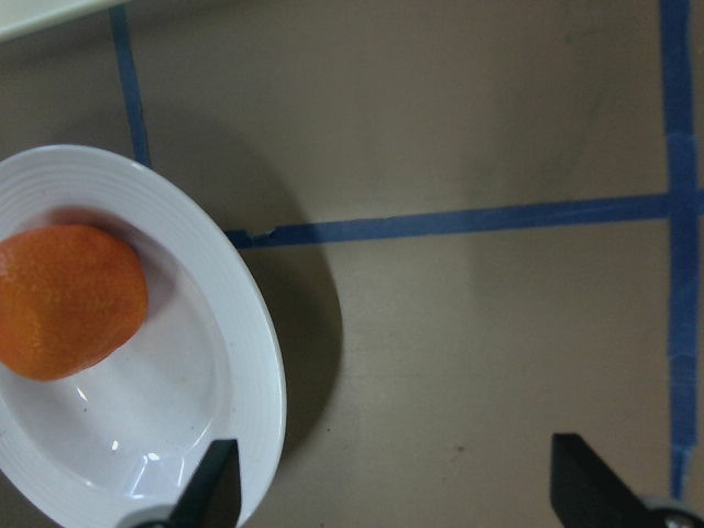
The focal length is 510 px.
(1) How far is the surface at (x=497, y=303) to the surface at (x=231, y=114)?
Solution: approx. 152 mm
(2) How far is the surface at (x=268, y=120) to the surface at (x=305, y=268)?
Solution: approx. 72 mm
(3) How far is the surface at (x=541, y=425) to the surface at (x=290, y=212)?
Solution: approx. 151 mm
